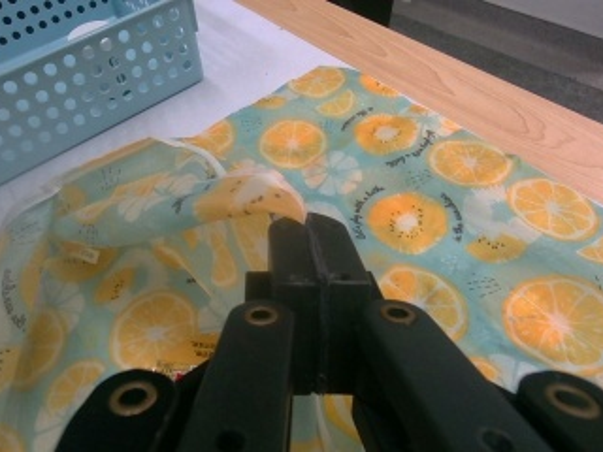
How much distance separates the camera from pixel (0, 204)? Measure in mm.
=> 295 mm.
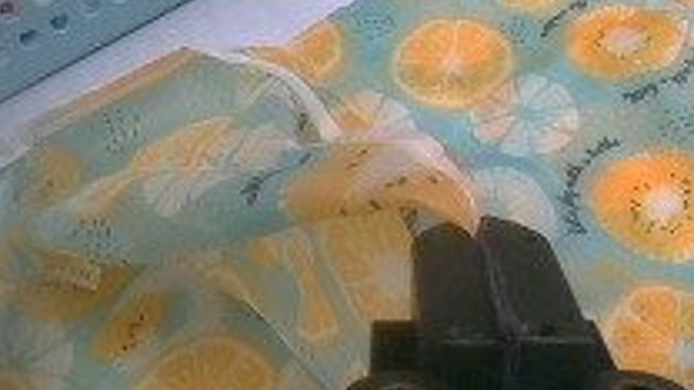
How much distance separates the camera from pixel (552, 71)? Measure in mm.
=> 288 mm.
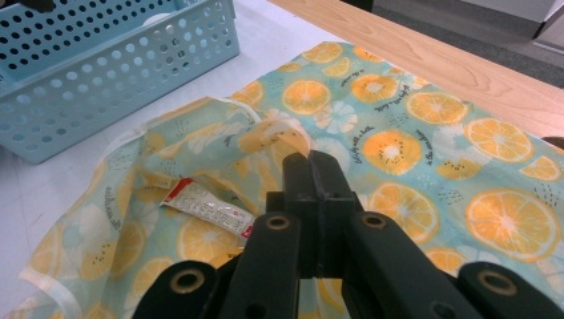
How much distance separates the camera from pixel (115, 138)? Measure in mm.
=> 314 mm.
